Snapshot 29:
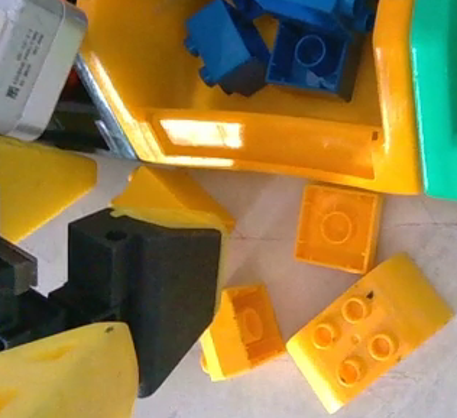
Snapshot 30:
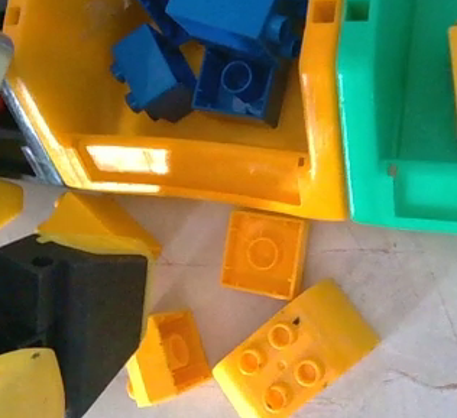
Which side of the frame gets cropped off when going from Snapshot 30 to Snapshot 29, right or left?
right
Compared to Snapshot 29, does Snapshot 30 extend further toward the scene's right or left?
right
